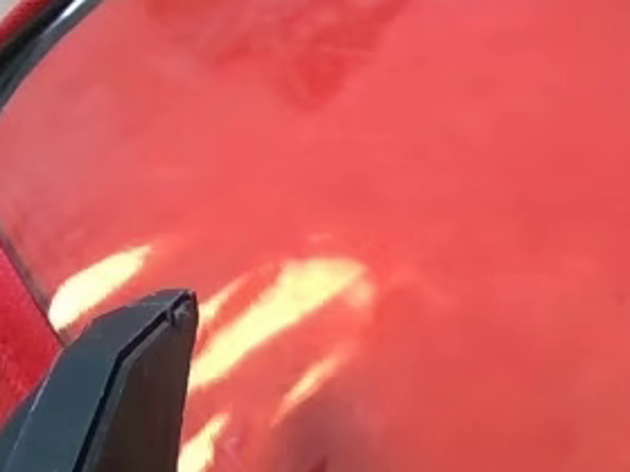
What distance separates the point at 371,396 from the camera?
0.478 ft

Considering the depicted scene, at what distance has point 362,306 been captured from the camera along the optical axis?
0.152 m

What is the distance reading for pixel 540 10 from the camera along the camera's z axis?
170 mm

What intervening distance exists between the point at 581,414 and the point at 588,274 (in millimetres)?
23

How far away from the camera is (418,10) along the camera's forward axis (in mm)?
176

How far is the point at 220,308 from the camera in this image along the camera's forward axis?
159 mm

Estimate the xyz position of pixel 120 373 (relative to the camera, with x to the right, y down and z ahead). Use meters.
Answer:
(-0.021, 0.015, 0.096)

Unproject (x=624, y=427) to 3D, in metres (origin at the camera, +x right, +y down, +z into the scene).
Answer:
(0.049, 0.030, 0.136)

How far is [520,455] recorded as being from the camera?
138 millimetres

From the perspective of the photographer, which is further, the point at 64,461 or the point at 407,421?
the point at 407,421

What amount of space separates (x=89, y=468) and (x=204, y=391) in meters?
0.068

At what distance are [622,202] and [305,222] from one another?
5.6cm

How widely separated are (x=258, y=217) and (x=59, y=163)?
44 mm

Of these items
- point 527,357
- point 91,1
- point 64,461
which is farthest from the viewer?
point 91,1

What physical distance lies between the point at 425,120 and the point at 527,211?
0.027 meters

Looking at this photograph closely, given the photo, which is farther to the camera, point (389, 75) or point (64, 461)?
point (389, 75)

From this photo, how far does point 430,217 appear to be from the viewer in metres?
0.157

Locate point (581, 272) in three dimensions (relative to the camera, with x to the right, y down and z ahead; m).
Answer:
(0.044, 0.006, 0.145)

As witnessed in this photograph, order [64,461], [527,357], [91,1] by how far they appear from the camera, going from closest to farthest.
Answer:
[64,461]
[527,357]
[91,1]

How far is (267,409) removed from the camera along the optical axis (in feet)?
0.486

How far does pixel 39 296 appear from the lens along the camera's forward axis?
0.554ft

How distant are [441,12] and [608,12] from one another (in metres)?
0.032

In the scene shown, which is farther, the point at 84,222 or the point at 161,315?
the point at 84,222
